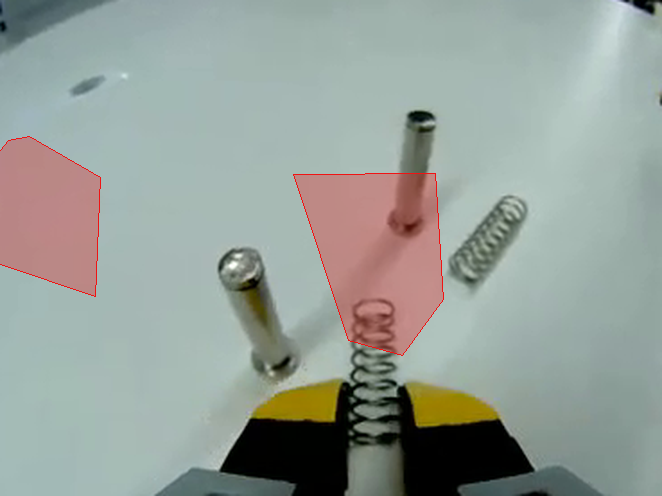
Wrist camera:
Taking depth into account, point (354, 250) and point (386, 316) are 36 mm apart.
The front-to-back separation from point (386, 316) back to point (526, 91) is 128 mm.
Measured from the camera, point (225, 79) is 287 mm away.
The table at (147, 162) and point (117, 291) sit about 96 mm from each other.
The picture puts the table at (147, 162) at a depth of 215 mm.
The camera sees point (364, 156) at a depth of 212 mm.
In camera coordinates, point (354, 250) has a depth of 168 mm.
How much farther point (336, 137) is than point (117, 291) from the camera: 72 mm.
